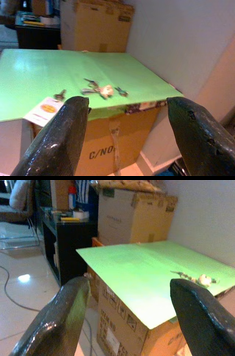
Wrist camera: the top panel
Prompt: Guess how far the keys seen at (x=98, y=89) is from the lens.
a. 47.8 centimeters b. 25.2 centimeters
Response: a.

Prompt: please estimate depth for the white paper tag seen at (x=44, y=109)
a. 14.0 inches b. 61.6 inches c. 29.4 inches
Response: a.

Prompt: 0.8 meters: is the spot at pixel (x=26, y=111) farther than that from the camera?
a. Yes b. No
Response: b.

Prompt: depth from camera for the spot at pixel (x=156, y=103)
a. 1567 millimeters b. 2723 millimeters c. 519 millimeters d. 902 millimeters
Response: c.

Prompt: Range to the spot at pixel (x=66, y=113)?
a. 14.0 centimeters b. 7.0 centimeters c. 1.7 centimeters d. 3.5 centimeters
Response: b.

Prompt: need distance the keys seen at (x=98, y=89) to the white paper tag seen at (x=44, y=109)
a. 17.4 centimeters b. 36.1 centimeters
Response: a.

